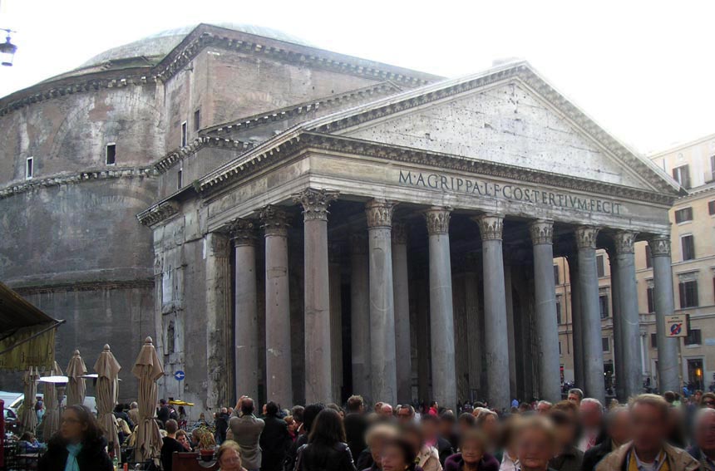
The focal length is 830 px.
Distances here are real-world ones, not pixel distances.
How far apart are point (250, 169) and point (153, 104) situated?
31.6ft

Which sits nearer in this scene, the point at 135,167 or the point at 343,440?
the point at 343,440

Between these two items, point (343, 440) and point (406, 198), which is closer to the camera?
point (343, 440)

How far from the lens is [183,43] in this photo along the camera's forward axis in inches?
1081

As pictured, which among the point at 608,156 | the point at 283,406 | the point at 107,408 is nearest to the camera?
the point at 107,408

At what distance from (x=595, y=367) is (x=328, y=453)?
772 inches

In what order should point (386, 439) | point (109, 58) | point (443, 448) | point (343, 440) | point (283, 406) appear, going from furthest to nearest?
point (109, 58) > point (283, 406) > point (443, 448) > point (343, 440) > point (386, 439)

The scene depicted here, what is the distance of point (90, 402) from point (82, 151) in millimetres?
9491

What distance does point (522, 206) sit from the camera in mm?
23547

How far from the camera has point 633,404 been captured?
477cm

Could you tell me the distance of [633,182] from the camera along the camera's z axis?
26594 millimetres

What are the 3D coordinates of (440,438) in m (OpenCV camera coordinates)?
(0.77, 1.90, 7.75)

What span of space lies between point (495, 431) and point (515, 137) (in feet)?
62.6

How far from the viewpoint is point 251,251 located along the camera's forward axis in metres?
22.7

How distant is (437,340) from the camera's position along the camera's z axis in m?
21.2

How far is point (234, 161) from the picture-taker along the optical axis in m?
22.5

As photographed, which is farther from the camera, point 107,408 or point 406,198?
point 406,198

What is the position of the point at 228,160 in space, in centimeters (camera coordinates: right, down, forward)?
(-395, -229, 2533)

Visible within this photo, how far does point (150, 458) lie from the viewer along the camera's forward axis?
1397 cm

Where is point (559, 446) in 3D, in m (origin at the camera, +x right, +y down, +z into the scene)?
(1.30, 1.36, 5.32)

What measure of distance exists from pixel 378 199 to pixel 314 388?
491 centimetres

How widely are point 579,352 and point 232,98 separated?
575 inches

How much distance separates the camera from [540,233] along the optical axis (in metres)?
23.8
